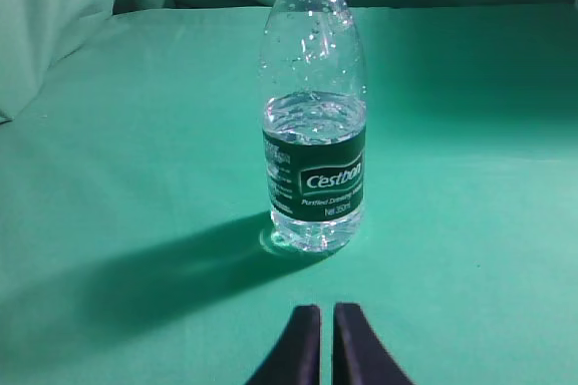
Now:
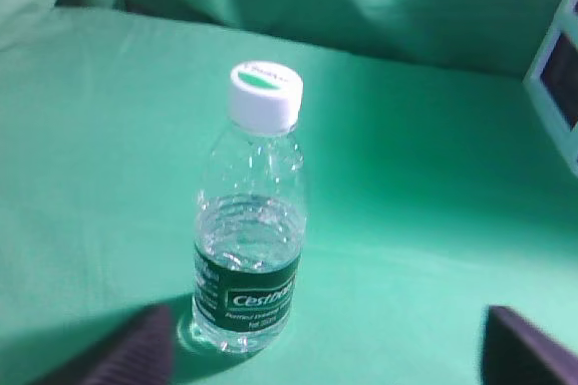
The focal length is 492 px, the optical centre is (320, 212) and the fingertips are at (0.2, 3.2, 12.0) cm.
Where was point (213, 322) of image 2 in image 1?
[291, 215]
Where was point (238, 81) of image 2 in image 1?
out of view
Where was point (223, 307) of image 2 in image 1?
[298, 194]
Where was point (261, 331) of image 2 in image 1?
[337, 222]
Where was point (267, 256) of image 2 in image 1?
[333, 129]
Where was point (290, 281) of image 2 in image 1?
[359, 161]
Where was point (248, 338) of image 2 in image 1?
[326, 230]
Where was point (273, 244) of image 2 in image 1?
[337, 118]
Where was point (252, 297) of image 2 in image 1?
[324, 176]
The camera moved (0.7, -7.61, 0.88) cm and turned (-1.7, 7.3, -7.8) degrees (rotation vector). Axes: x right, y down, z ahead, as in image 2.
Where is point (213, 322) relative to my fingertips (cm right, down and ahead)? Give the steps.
In image 1: (291, 215)
Lens distortion: small
With the camera's turn undone = (291, 215) rotated by (1.7, -7.3, 7.8) degrees = (228, 192)
Disparity in y = 192 - 322 = -130 px
Pixels from centre = 192 - 212 = -20 px
Depth = (focal length * move down - pixels from centre * move ahead) / disparity = (492 * (-7.61) - (-20) * 0.88) / (-130) = (-3744.12 - (-17.6)) / (-130) = -3726.52 / (-130) = 28.7 cm
Right of the camera = (x - centre x) * depth / focal length = (213 - 320) * 28.7 / 492 = -6.2 cm
Down from the camera = (y - centre y) * depth / focal length = (322 - 212) * 28.7 / 492 = 6.4 cm
Offset = (right, down, depth) - fingertips = (-6.2, 6.4, 28.7) - (0.2, 3.2, 12.0) = (-6.4, 3.2, 16.7) cm
If I closed now, would that point be between the fingertips? no
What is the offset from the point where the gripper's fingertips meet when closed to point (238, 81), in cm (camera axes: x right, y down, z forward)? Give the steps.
In image 1: out of view, so can't triangulate
Estimated depth ≈ 21.5 cm
Right of the camera = (x - centre x) * depth / focal length = (238 - 320) * 21.5 / 492 = -3.6 cm
Down from the camera = (y - centre y) * depth / focal length = (81 - 212) * 21.5 / 492 = -5.7 cm
Offset = (right, down, depth) - fingertips = (-3.6, -5.7, 21.5) - (0.2, 3.2, 12.0) = (-3.8, -8.9, 9.5) cm
If I closed now, would that point be between the fingertips? no
